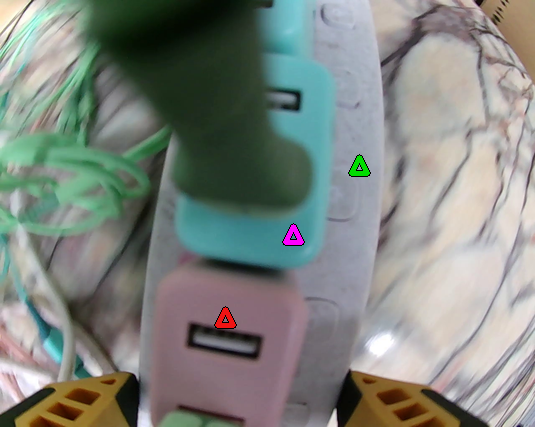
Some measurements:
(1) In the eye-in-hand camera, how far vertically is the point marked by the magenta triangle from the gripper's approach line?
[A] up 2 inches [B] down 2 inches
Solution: A
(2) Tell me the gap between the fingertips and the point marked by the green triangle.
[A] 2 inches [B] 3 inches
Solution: B
